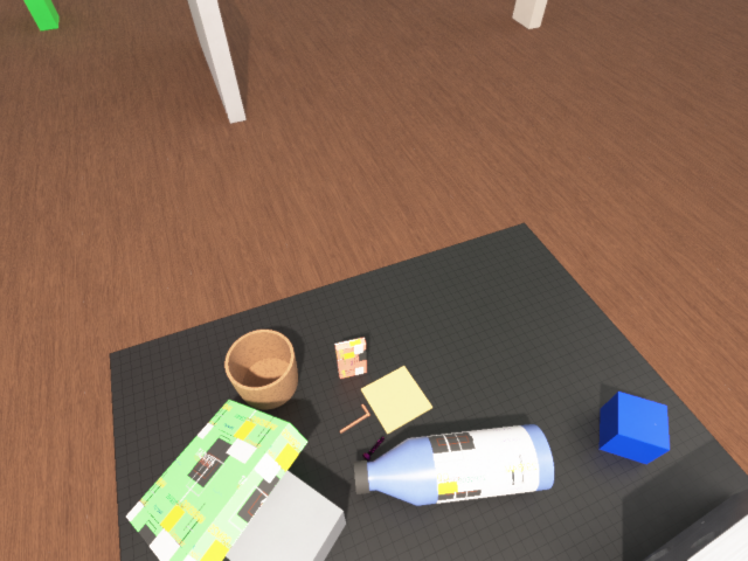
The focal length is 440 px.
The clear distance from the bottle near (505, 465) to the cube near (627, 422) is 8 cm.
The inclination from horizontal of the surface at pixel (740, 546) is 0°.
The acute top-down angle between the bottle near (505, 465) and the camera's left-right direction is 7°.
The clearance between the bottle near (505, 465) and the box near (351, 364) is 10 cm.
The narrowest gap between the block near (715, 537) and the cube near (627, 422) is 6 cm.
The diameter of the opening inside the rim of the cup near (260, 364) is 7 cm.
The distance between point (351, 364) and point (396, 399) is 7 cm.
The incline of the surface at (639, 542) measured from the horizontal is 0°.
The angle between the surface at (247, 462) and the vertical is 54°.
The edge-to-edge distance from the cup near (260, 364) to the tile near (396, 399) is 8 cm.
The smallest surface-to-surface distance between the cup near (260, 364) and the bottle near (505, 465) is 11 cm.
